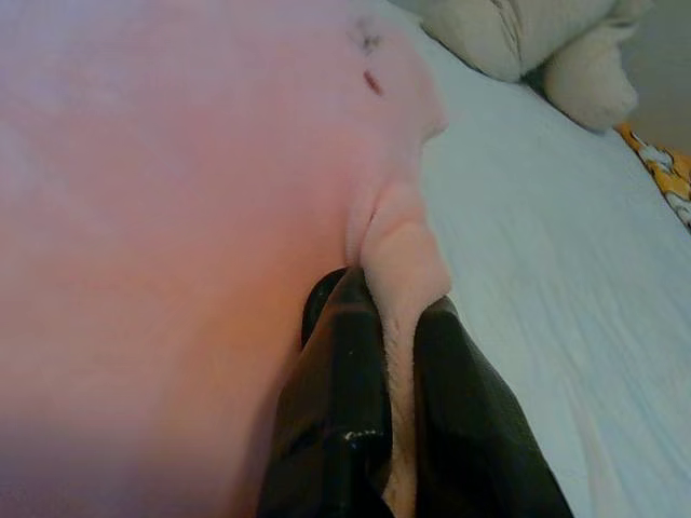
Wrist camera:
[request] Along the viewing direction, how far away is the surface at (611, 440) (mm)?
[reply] Approximately 344 mm
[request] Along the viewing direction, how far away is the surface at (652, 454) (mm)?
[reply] Approximately 355 mm
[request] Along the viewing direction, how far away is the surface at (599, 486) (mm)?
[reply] Approximately 307 mm
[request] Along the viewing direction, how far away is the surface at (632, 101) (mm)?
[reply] Approximately 958 mm
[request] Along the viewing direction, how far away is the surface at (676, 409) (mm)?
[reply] Approximately 413 mm
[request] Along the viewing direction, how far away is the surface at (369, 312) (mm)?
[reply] Approximately 72 mm
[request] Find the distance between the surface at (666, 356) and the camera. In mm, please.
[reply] Approximately 473 mm
